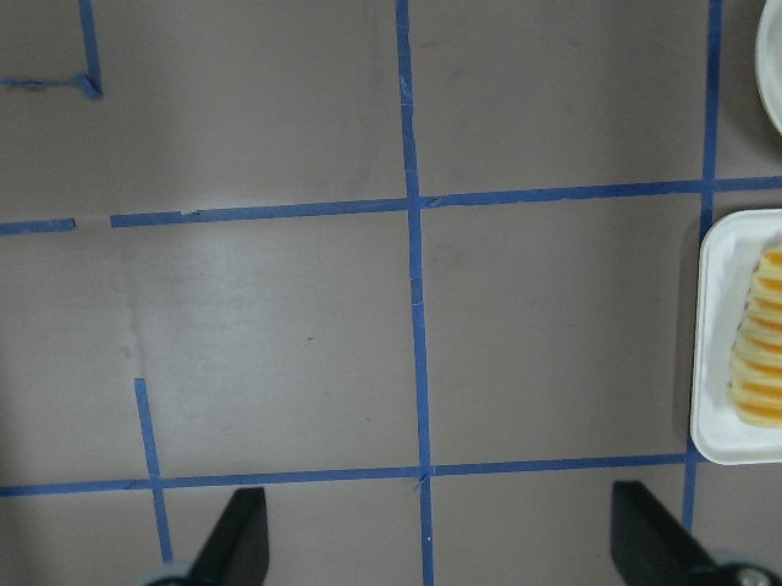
sideways and vertical correction to aim the gripper at the plate at <731, 249>?
A) right by 26.3 cm, up by 5.9 cm
B) left by 26.3 cm, up by 5.9 cm
C) right by 26.3 cm, down by 5.9 cm
D) left by 26.3 cm, down by 5.9 cm
A)
How far should I advance the hand so its fingertips are level with the plate at <731, 249>?
A) 57.8 cm
B) 31.3 cm
B)
